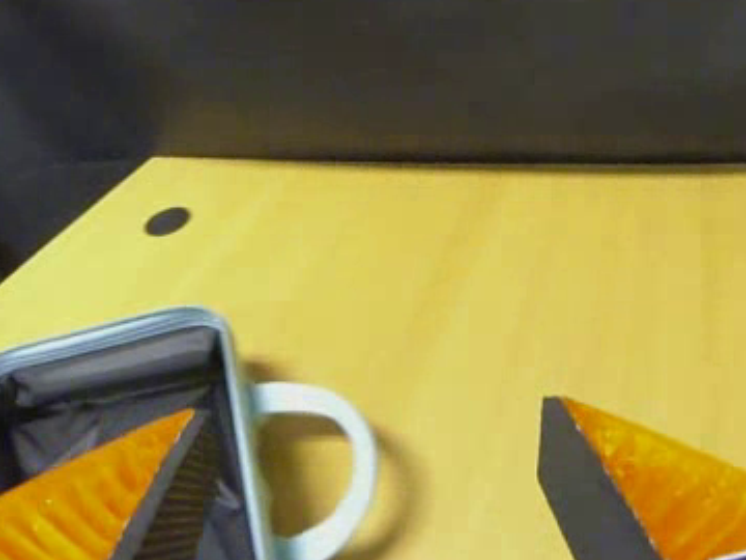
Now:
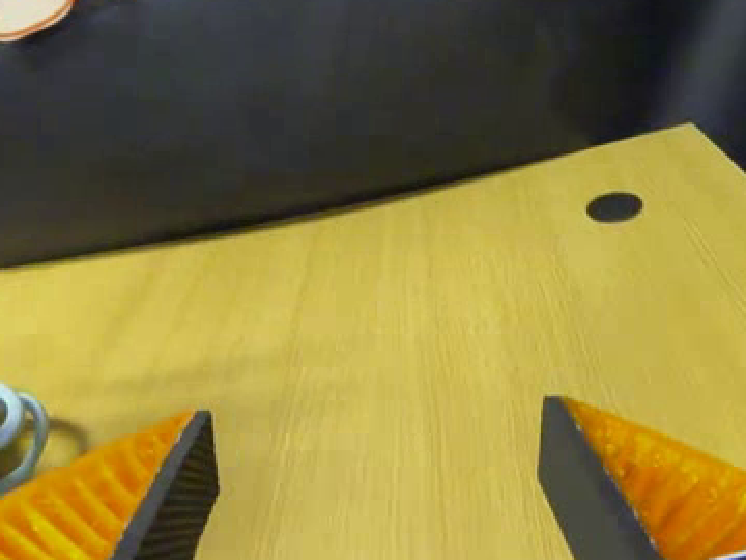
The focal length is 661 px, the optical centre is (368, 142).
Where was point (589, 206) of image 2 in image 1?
out of view
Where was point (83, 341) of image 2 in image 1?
[402, 300]
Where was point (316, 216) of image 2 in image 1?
[709, 175]
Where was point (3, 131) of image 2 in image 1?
out of view
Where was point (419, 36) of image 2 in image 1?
out of view
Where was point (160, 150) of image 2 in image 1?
[541, 57]
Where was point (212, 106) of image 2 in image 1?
[629, 14]
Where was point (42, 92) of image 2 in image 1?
out of view
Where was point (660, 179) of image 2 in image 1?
out of view
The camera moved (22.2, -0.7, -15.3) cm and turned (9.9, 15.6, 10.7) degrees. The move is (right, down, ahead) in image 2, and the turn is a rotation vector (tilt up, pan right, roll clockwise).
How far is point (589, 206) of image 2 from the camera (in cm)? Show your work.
In image 1: out of view, so can't triangulate
Depth by eye ≈ 62.3 cm
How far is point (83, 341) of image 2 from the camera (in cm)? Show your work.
In image 1: (402, 300)
Lens distortion: too large to triangulate
Depth by eye ≈ 60.8 cm
